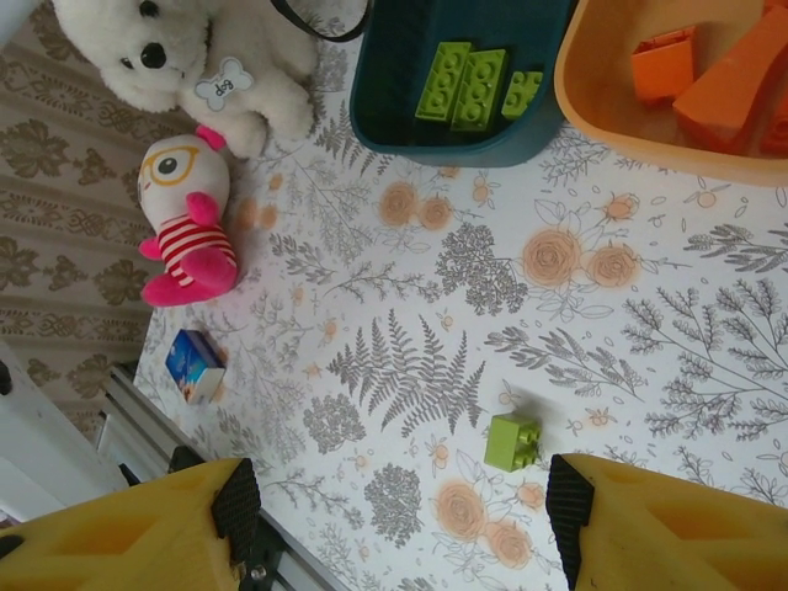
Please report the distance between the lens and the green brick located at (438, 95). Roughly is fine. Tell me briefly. Maybe 392 millimeters.
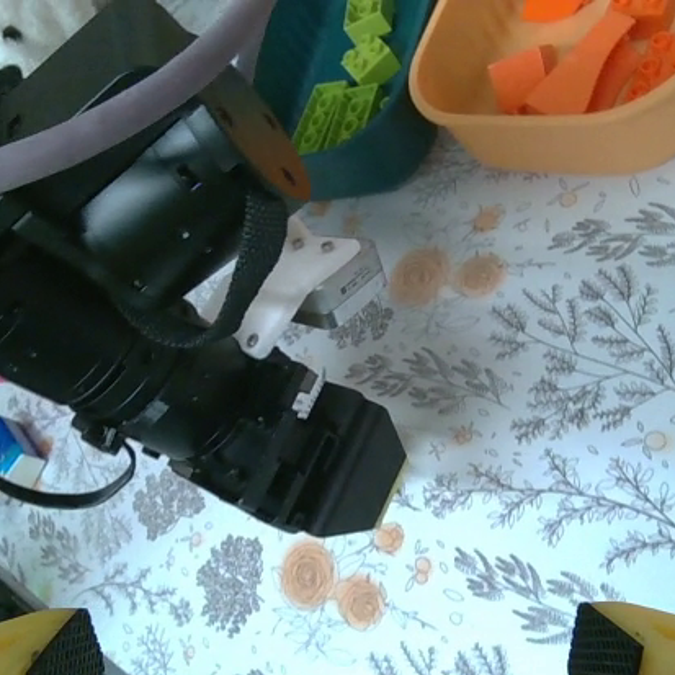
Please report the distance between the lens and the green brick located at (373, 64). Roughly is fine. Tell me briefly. Maybe 461 millimeters.
